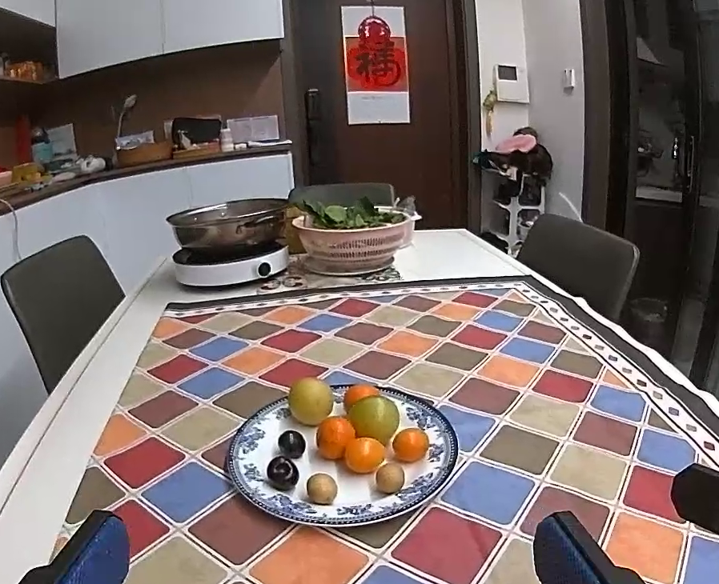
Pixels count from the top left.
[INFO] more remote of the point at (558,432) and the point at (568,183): the point at (568,183)
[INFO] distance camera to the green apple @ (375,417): 44.6 cm
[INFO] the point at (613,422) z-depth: 48.1 cm
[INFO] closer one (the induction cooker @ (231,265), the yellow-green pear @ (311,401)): the yellow-green pear
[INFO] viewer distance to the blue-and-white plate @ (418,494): 37.7 cm
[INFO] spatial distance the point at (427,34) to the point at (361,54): 38.0 cm
